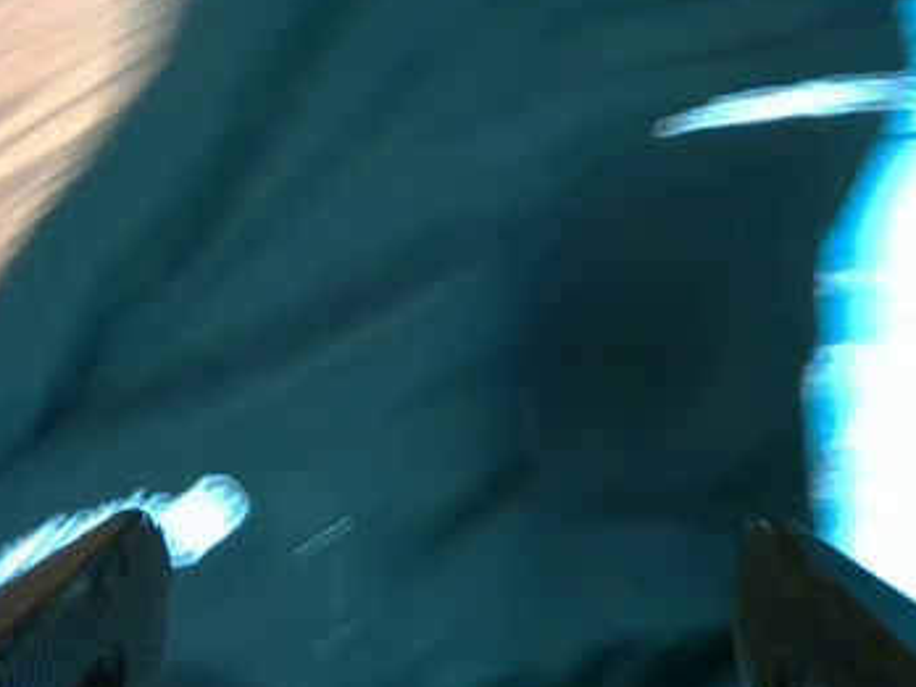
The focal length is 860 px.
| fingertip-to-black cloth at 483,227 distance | 20.1 centimetres |
